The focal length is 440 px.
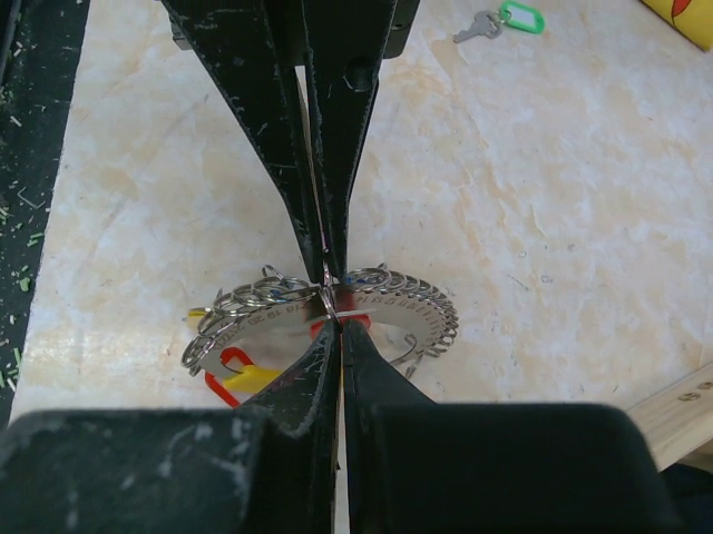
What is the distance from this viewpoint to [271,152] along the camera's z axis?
11.6 cm

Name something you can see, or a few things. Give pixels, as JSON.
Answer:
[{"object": "green tag", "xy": [523, 17]}]

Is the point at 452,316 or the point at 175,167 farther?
the point at 175,167

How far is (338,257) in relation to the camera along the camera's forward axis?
14.6 centimetres

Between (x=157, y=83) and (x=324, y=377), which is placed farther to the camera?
(x=157, y=83)

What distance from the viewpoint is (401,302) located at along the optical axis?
0.178 metres

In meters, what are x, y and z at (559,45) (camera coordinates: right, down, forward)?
(0.180, -0.200, 0.383)

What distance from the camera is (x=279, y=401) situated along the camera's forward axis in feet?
0.265

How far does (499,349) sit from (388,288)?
14.8cm

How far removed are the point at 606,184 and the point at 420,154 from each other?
170 mm

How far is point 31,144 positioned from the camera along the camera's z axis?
0.791ft

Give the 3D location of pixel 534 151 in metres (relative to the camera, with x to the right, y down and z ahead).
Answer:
(0.139, -0.093, 0.339)

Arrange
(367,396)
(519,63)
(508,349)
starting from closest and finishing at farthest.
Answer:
(367,396) → (508,349) → (519,63)

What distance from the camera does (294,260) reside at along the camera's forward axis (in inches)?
10.08

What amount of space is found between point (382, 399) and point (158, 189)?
0.209 m

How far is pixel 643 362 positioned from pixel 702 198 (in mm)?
182

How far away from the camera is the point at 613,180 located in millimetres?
360

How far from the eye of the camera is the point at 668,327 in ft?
1.108
